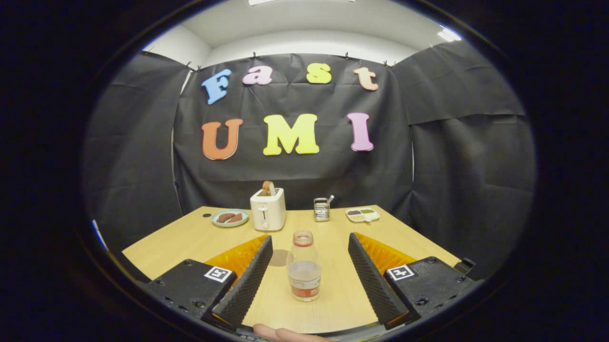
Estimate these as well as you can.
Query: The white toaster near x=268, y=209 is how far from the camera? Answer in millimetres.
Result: The depth is 593 mm.
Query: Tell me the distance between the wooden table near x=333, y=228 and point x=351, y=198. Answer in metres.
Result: approx 0.417 m
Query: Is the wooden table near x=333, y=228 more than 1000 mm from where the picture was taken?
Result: no
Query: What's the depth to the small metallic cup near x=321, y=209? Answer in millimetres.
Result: About 717 mm.
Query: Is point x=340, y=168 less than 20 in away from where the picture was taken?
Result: no
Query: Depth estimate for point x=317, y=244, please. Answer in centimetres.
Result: I'd say 48.8 cm.
